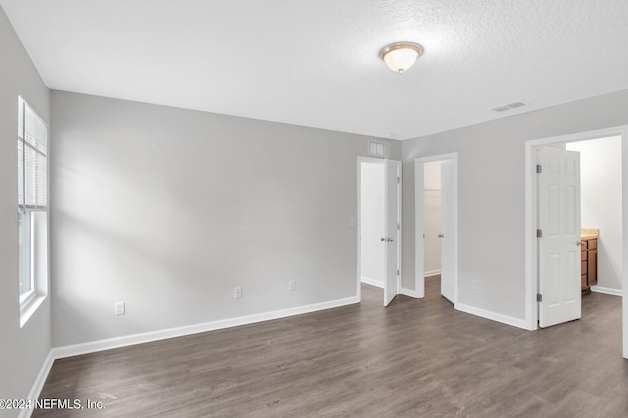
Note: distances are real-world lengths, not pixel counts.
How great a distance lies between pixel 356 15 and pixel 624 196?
3017 mm

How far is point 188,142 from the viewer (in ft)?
12.3

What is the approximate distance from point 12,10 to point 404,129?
4.11 meters

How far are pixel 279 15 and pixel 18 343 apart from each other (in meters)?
2.55

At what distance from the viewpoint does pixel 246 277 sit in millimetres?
4094

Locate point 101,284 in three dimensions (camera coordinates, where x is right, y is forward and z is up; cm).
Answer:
(-209, 332, -74)

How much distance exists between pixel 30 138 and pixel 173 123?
4.30 ft

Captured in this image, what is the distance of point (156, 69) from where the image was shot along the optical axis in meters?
2.71

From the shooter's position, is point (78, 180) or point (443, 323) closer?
point (78, 180)

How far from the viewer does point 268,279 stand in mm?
4245

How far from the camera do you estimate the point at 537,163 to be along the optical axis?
12.7 feet

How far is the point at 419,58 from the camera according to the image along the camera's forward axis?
2.51m

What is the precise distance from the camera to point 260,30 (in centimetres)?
213

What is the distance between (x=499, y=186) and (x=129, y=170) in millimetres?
4246

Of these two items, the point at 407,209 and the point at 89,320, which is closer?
the point at 89,320

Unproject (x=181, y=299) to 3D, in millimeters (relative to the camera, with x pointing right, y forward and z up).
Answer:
(-1453, 3701, -992)

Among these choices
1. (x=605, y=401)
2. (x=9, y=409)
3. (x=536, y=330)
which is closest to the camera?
(x=9, y=409)

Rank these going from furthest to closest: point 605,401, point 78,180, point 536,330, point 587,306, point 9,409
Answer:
point 587,306, point 536,330, point 78,180, point 605,401, point 9,409

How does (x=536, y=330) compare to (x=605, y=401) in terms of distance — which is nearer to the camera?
(x=605, y=401)

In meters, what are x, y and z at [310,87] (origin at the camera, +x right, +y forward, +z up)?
(-0.03, 3.12, 1.12)

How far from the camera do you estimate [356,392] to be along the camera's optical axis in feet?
8.35

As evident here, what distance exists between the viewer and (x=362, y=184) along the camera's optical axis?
654 cm

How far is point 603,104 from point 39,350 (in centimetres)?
540
